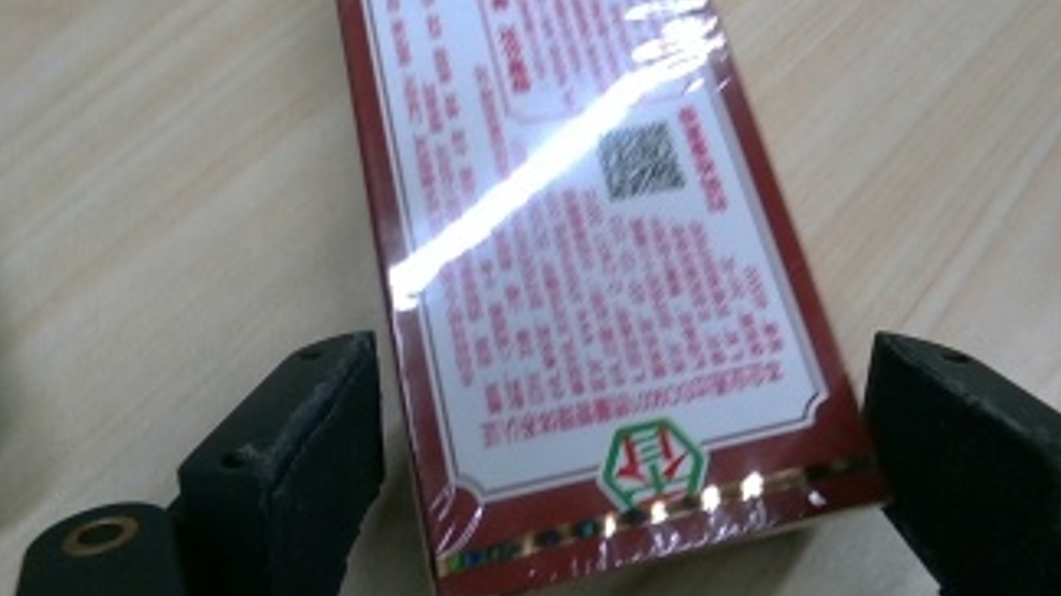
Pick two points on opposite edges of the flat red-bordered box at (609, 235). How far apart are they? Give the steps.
Real size ~ 5.8 cm
Edge pixels: (380, 277), (783, 204)
Size in pixels = sqrt((783 - 380)**2 + (277 - 204)**2) = 410 px
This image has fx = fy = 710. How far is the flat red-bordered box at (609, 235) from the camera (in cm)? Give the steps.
Distance = focal length * real size / size in pixels = 710 * 5.8 / 410 = 10.0 cm
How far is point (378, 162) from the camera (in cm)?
10.3
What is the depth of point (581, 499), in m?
0.091
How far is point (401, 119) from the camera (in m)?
0.105
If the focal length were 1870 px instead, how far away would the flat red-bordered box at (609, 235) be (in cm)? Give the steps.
Distance = focal length * real size / size in pixels = 1870 * 5.8 / 410 = 26.5 cm
